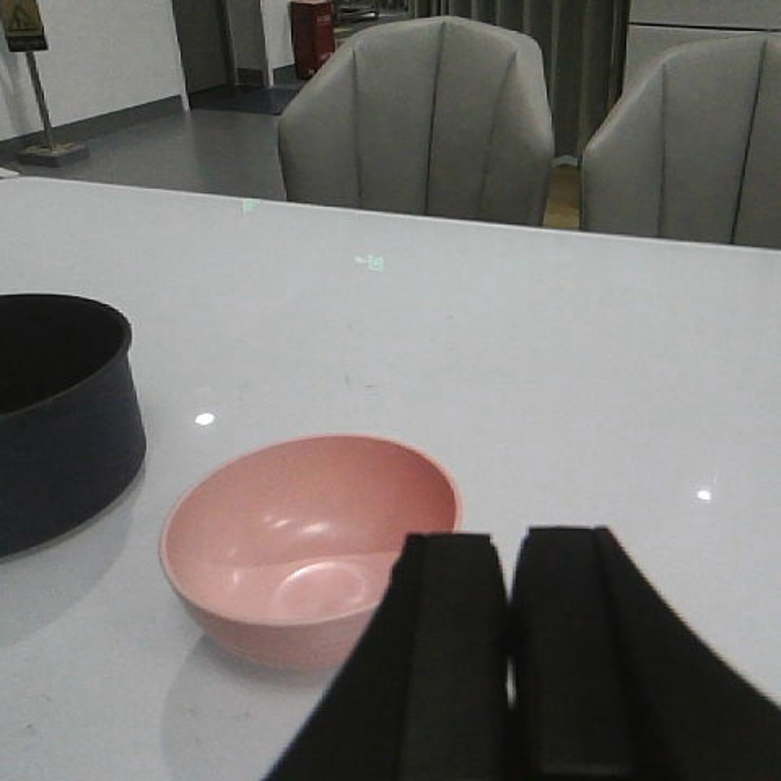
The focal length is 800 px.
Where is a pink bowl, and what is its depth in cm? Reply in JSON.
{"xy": [279, 549], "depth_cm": 39.8}
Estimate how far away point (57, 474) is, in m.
0.416
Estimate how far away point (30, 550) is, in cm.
42.5
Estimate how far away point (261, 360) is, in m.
0.621
